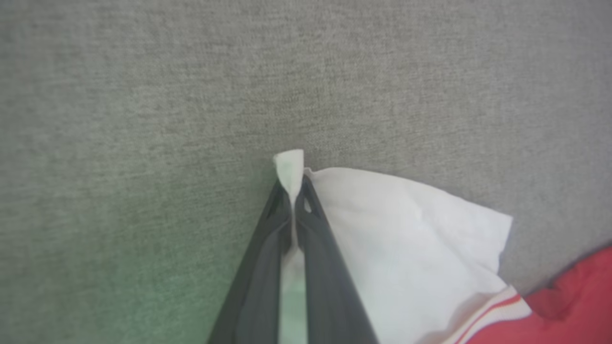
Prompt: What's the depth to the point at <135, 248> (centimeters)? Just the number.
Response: 7.9

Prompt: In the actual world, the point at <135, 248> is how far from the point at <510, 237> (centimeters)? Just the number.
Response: 17.5

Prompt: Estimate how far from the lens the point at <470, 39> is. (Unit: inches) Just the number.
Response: 4.0

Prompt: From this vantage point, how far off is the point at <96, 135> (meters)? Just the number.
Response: 0.073

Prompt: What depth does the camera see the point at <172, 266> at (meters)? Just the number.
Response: 0.082

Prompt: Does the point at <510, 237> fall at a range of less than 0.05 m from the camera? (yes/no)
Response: No.

